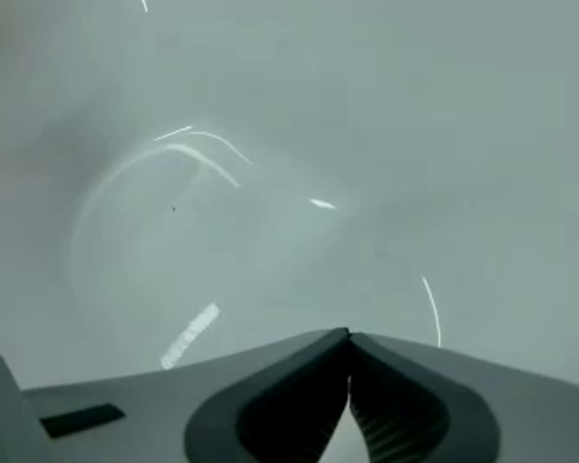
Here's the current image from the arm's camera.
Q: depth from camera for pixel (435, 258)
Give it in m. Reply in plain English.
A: Pixel (435, 258) sits 0.283 metres from the camera.
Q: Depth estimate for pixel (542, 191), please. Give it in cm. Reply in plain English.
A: Seen from the camera, pixel (542, 191) lies at a depth of 15.9 centimetres.
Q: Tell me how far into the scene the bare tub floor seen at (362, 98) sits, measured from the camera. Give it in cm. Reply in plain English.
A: The distance from the camera to the bare tub floor seen at (362, 98) is 26.8 centimetres.
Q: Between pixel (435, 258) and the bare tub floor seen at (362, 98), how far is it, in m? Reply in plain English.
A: Measured in 3D, the distance from the bare tub floor seen at (362, 98) to pixel (435, 258) is 0.214 metres.
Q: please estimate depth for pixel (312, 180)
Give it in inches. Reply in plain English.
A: The distance from the camera to pixel (312, 180) is 15.2 inches.
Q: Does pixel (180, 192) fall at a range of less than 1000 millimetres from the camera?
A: Yes.
